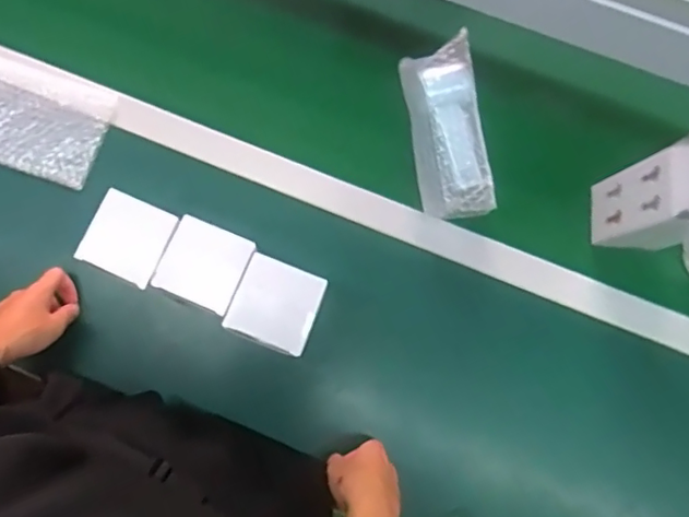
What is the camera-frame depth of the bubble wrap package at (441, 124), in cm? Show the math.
Edges: (436, 50), (465, 219)
Real span parallel to the image plane: about 20.2 cm
Span in the image = sqrt((465 - 436)^2 + (219 - 50)^2) = 171 px
Focal length: about 610 px
Depth = focal length * real span / span in the image = 610 * 20.2 / 171 = 72.1 cm
